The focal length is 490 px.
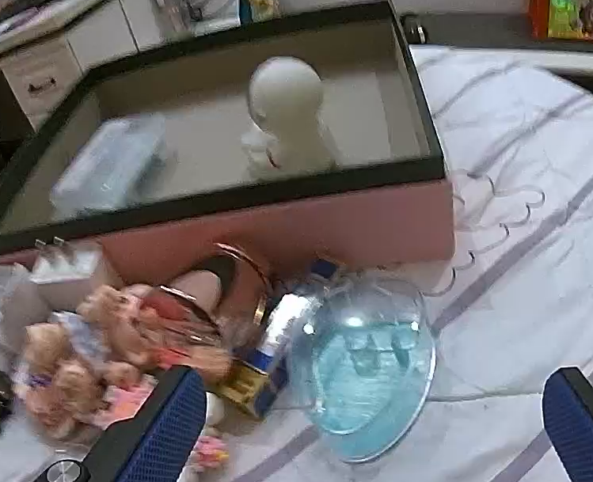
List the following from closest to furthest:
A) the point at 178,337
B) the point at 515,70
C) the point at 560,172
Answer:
the point at 178,337 → the point at 560,172 → the point at 515,70

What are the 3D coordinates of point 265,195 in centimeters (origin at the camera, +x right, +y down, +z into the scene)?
(-1.4, -1.9, 21.1)

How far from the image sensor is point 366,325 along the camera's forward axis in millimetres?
209

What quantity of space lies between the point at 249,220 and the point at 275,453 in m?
0.100

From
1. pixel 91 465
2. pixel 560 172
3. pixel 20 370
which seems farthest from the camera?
pixel 560 172

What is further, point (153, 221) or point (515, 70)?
point (515, 70)

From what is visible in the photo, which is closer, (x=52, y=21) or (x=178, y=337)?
(x=178, y=337)

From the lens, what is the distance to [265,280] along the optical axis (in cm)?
21.3

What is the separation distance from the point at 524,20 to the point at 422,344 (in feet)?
4.123

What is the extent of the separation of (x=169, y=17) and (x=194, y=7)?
120 millimetres

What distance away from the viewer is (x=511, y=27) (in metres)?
1.101

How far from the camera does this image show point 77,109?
1.250ft

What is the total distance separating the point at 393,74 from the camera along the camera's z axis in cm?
36.4

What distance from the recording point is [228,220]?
0.219m

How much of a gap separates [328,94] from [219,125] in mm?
86

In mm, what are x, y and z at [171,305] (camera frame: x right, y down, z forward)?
(-52, 26, 196)

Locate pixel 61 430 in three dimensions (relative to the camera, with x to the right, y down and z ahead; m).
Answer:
(-0.112, 0.086, 0.196)

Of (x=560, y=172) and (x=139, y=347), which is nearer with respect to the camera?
(x=139, y=347)

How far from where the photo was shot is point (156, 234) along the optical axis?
227 millimetres

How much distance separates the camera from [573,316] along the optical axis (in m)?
0.182

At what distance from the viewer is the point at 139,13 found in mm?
1287

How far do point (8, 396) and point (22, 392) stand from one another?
33 millimetres

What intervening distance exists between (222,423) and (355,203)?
0.358 ft
